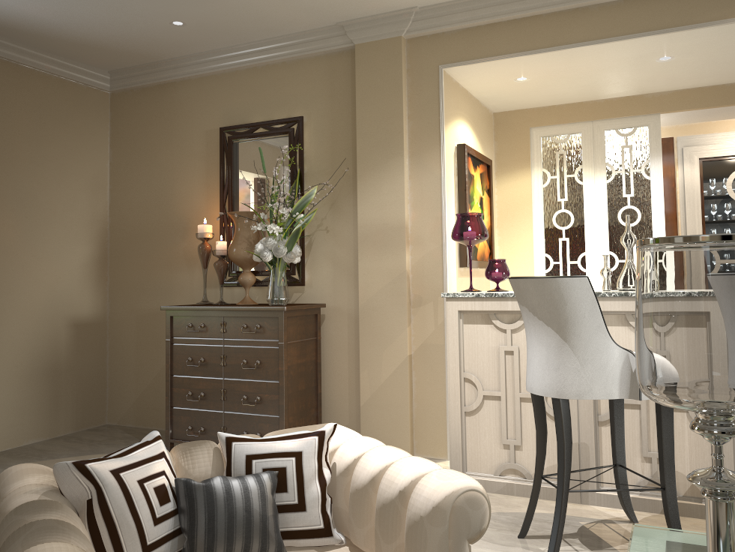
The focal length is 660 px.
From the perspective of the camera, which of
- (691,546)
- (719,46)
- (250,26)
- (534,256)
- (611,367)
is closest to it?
(611,367)

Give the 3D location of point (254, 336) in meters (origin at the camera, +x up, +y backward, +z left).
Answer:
(-0.31, -3.49, 0.59)

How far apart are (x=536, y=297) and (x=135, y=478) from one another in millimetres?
1434

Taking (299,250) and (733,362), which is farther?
(299,250)

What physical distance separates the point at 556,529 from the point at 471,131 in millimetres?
2461

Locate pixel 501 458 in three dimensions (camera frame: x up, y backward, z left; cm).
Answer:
(-80, -296, -59)

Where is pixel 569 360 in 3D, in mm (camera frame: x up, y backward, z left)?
(-279, -2218, -671)

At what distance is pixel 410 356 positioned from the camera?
3557 millimetres

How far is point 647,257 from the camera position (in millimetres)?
1134

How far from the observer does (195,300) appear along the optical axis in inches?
166

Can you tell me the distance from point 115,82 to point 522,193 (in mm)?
2863

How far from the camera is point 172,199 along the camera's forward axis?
4.29m

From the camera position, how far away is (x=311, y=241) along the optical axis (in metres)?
3.85

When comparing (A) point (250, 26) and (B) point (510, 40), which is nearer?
(B) point (510, 40)

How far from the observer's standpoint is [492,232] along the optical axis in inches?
164

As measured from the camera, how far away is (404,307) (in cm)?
354

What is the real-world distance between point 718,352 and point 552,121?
11.6 ft

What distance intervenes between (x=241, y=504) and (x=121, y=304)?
3.43 m

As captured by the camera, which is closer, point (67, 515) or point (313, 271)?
point (67, 515)

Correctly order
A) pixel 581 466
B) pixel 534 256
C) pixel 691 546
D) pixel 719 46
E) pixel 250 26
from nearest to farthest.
pixel 581 466 < pixel 719 46 < pixel 250 26 < pixel 534 256 < pixel 691 546

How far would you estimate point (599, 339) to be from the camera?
2.20m

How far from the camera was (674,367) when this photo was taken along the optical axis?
3.55 ft

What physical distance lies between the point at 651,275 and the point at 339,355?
9.05 feet
